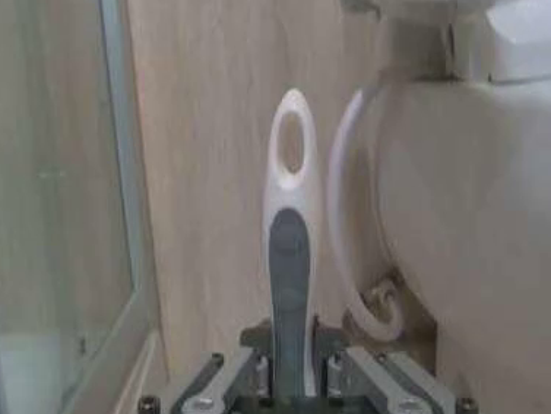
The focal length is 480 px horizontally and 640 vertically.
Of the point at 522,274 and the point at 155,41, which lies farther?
the point at 155,41

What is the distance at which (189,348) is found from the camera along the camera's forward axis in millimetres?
817

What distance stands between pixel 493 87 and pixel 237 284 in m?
0.518

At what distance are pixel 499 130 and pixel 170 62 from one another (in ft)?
1.791

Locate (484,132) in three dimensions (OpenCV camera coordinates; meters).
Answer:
(0.160, -0.043, 0.360)

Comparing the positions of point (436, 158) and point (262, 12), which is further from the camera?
point (262, 12)

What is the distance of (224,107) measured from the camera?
763 millimetres

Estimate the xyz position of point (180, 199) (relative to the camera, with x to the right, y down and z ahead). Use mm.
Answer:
(-160, -9, 789)

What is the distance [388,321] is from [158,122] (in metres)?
0.434

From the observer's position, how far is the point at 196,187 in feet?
2.576

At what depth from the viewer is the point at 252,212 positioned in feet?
2.560

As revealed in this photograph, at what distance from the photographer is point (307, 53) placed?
0.724 meters

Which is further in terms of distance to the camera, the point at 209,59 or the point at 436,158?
the point at 209,59

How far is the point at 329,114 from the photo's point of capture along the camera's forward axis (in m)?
0.744

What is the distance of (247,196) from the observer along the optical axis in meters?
0.774

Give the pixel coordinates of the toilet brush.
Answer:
(287, 239)

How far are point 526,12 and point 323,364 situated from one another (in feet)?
1.022

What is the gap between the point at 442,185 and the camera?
0.427 metres
